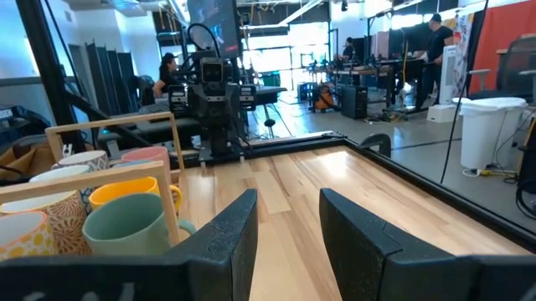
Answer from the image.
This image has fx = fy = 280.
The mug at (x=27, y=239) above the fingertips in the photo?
no
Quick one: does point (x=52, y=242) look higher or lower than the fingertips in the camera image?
lower
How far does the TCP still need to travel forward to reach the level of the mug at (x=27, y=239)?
13 cm
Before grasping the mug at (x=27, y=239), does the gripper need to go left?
yes
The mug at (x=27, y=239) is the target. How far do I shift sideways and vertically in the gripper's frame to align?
25 cm to the left and 12 cm down
